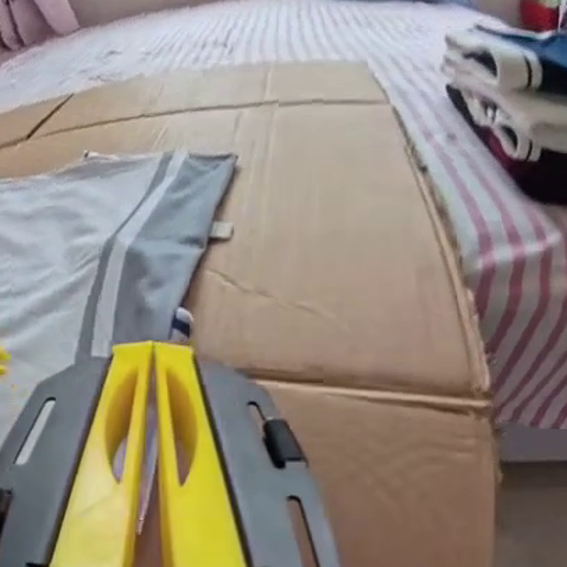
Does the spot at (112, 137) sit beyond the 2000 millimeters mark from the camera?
no
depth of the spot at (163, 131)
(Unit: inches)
27.8 inches.
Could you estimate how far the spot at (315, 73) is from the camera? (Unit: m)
The depth is 0.912 meters.
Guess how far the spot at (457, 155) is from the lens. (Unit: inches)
Estimated at 25.1 inches.
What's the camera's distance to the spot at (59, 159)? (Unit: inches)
Roughly 26.5 inches from the viewpoint.
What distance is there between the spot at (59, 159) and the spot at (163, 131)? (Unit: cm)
My estimate is 21.6 centimeters.
